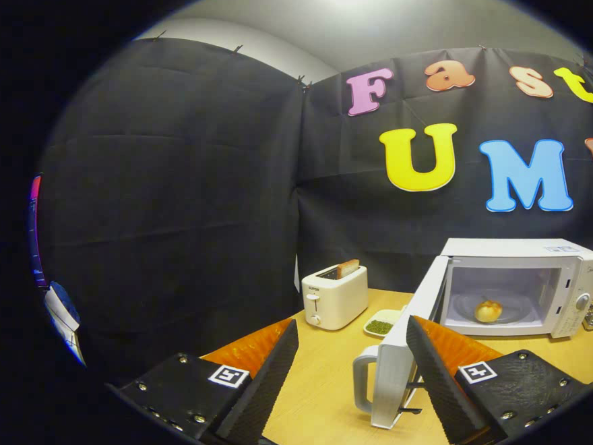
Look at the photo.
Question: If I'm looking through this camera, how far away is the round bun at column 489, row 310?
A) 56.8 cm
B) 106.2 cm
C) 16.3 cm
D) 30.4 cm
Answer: D) 30.4 cm

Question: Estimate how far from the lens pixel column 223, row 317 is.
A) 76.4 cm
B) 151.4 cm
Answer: A) 76.4 cm

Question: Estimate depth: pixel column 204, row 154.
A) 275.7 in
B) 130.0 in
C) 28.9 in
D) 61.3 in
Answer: C) 28.9 in

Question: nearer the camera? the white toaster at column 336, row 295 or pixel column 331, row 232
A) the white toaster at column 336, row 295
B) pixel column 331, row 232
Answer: A) the white toaster at column 336, row 295

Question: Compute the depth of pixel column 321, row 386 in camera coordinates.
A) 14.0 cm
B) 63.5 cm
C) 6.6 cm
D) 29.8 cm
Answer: D) 29.8 cm

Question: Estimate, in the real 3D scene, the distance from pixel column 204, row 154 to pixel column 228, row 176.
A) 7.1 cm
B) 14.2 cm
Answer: B) 14.2 cm

